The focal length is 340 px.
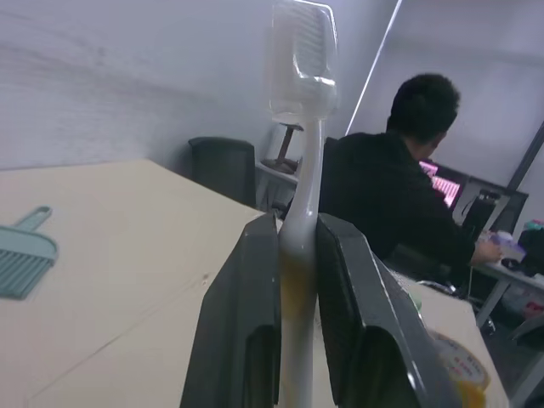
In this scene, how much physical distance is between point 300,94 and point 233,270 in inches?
2.55

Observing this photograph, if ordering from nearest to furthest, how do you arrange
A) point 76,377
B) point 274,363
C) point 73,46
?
point 274,363 < point 76,377 < point 73,46

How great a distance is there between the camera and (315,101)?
0.11 meters

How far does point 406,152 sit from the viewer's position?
929 mm

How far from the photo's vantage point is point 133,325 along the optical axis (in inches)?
13.02

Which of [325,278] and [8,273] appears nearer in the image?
[325,278]

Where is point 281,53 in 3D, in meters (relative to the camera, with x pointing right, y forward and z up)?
(0.003, 0.114, 0.052)

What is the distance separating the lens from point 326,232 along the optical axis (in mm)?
83

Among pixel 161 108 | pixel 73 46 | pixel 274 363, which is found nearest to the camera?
pixel 274 363

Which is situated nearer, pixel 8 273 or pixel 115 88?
pixel 8 273

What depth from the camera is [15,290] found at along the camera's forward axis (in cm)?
31.9

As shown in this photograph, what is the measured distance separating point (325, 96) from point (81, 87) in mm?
746

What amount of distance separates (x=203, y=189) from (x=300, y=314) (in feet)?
2.34

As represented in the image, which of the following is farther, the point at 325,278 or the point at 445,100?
the point at 445,100

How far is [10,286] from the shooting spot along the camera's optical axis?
32.2 centimetres

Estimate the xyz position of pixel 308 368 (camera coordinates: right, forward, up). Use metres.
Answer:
(0.010, 0.093, -0.046)

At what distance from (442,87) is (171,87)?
74.1 centimetres

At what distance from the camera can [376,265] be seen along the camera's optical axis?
7.1cm

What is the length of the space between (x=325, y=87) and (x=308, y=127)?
0.01 metres

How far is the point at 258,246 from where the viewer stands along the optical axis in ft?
0.24

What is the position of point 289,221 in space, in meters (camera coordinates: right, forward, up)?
(0.005, 0.091, -0.004)

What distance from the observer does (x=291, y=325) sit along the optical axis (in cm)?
8.9

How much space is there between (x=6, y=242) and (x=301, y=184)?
1.377 ft
